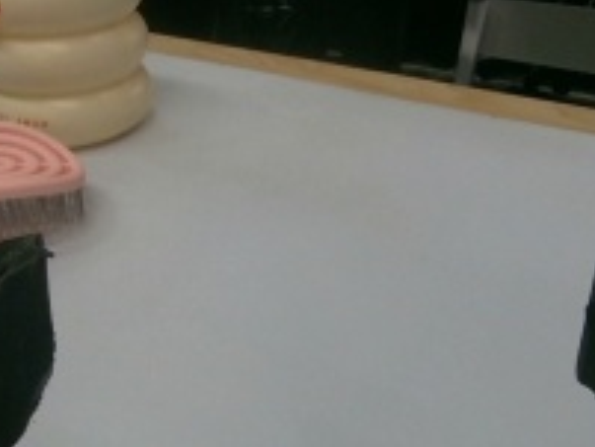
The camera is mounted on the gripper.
Operator: Along the viewing direction, how far away is the surface at 137,424?
Robot: 201mm
Operator: If I'm looking through this camera, how far away is the surface at 78,37?
Robot: 328mm
Operator: How far are the surface at 60,51 and the surface at 31,179 from each other?
Robot: 90mm
Operator: Calculate the distance from the surface at 137,235 to the surface at 134,75.
Robot: 119mm
Operator: Given the surface at 134,75 and the surface at 137,235, return the one farther from the camera.
Robot: the surface at 134,75
